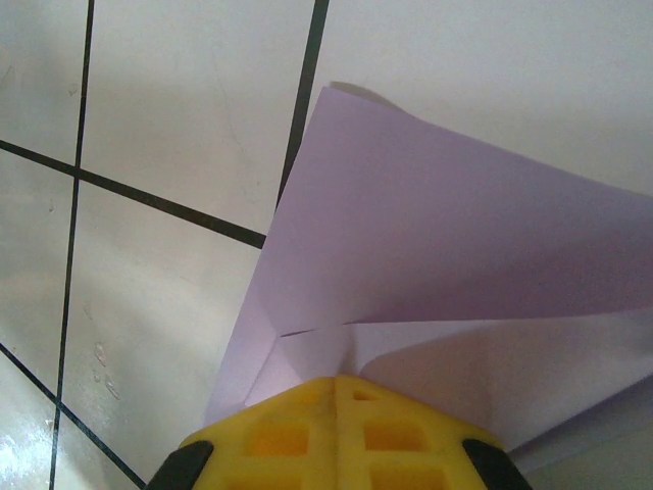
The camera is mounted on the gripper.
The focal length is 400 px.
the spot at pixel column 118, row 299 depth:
14 centimeters
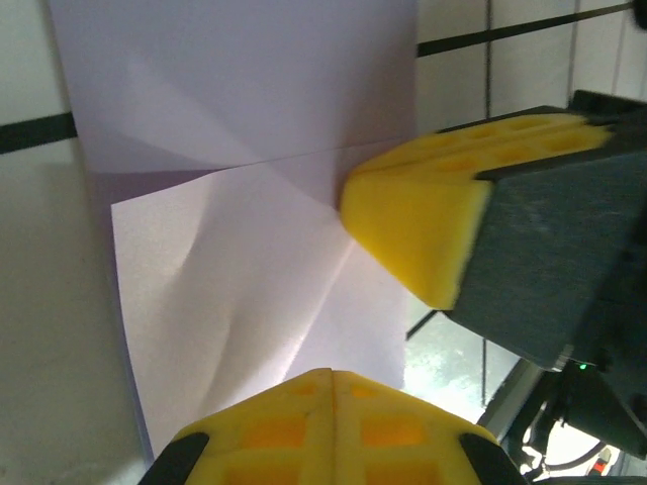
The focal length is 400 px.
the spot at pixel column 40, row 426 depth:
7 centimeters
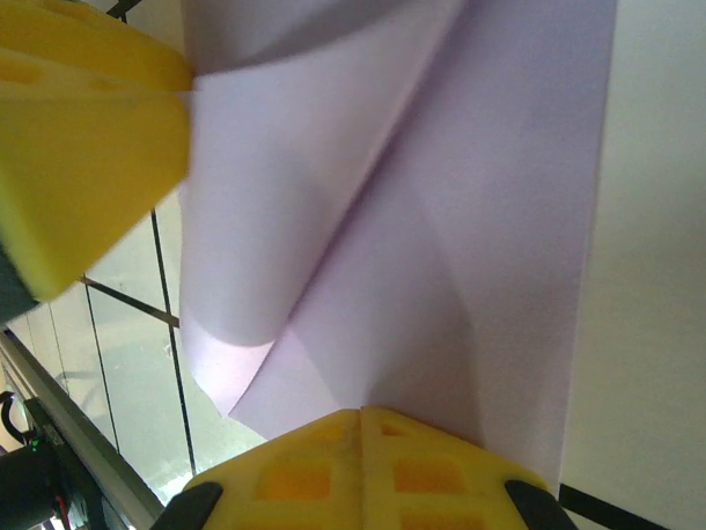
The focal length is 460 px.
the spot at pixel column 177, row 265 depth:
15 centimeters
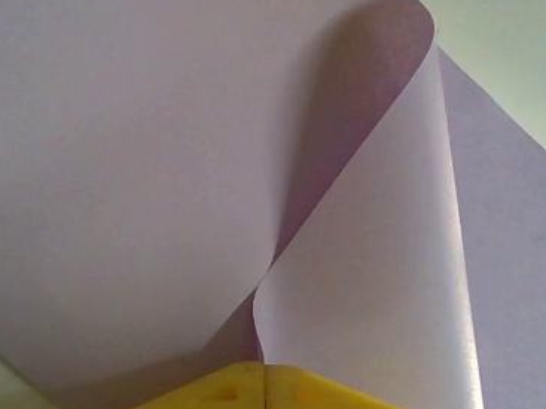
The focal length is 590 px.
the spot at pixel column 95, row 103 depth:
9 centimeters
